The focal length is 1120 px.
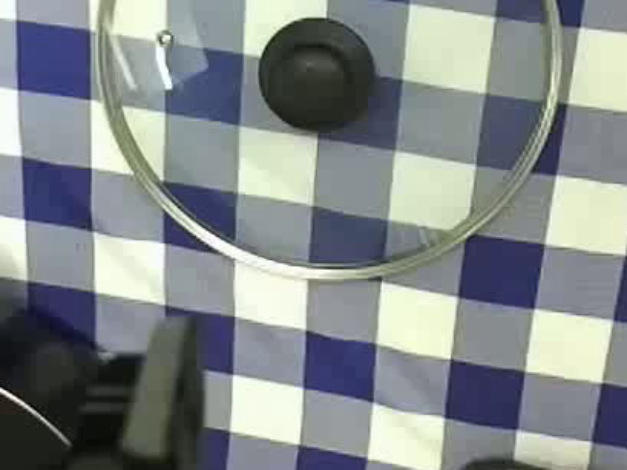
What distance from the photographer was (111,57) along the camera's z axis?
0.62 metres

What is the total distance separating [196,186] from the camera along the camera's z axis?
0.65 m

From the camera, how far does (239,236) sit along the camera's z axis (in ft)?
2.17

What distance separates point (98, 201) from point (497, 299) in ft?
0.79

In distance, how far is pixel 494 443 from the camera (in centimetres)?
69.1

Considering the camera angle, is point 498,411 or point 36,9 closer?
point 36,9

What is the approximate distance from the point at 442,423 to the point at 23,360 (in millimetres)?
253

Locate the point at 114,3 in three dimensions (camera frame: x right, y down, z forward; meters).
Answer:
(-0.107, -0.125, 0.605)

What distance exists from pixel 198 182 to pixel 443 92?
0.15 metres

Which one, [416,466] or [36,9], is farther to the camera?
[416,466]

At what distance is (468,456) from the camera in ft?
2.29

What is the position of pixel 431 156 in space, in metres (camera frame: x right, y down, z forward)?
(0.065, -0.043, 0.625)

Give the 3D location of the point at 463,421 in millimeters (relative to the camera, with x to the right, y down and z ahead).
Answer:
(92, 114, 688)

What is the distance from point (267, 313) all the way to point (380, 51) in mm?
177

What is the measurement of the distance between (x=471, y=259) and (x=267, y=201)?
122 mm

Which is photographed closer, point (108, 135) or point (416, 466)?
point (108, 135)

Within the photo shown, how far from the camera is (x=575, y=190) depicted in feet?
2.04

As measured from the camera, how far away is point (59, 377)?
648 millimetres

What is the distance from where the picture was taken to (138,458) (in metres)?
0.12

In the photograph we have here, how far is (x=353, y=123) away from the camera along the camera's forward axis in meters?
0.63

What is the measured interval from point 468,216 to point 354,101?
0.11m
